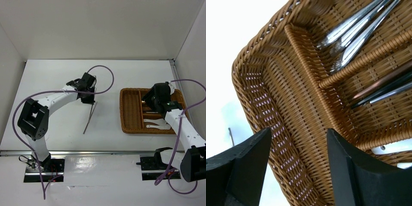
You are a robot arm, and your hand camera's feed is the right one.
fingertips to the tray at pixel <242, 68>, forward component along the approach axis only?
14.1cm
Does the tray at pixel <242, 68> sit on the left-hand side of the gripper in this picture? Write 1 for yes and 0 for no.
1
